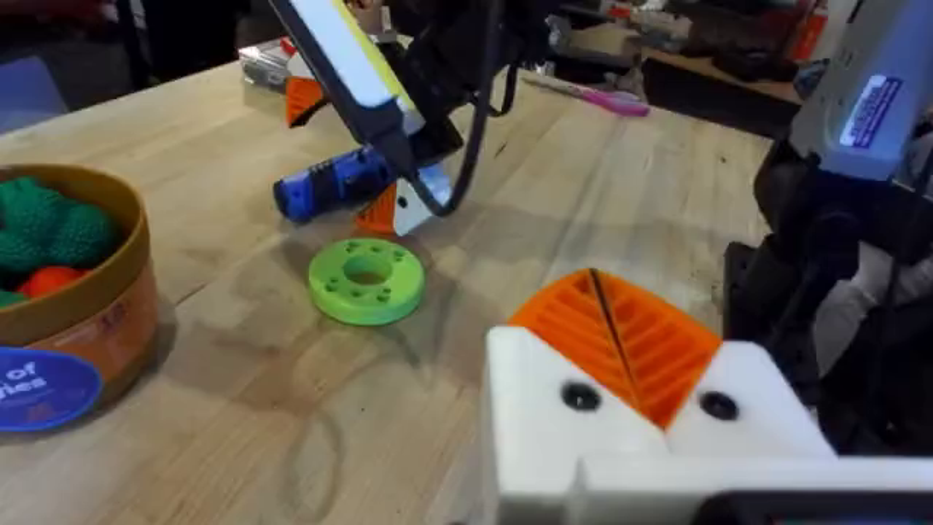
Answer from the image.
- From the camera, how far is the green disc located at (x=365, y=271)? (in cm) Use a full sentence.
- From where the picture was taken, the green disc located at (x=365, y=271) is about 43.3 cm away.
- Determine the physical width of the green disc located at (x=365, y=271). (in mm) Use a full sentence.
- The real-world width of the green disc located at (x=365, y=271) is close to 85 mm.
